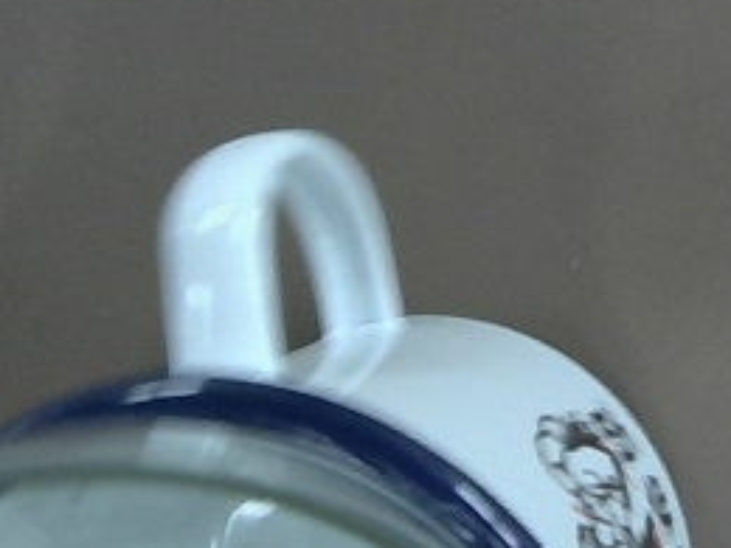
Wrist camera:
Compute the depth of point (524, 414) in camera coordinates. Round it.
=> Close to 20 centimeters.
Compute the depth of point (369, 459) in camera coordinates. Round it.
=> Close to 16 centimeters.
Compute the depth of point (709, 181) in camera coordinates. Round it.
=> Close to 24 centimeters.
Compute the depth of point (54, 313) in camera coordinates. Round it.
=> Close to 28 centimeters.
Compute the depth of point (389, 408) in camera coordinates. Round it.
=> Close to 18 centimeters.
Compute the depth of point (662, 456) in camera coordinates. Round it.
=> Close to 24 centimeters.
